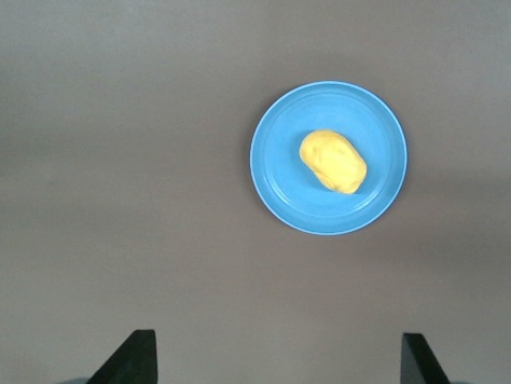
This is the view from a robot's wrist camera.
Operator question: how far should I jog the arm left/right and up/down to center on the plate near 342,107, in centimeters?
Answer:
Needs 5.5 cm to the right and 12.1 cm up to point at the plate near 342,107.
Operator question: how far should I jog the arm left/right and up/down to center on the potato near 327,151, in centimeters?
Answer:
Needs 3.5 cm to the right and 6.7 cm up to point at the potato near 327,151.
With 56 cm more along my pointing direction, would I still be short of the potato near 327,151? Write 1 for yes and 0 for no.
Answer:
0
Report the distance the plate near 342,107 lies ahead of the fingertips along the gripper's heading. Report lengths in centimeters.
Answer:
37.8 cm.
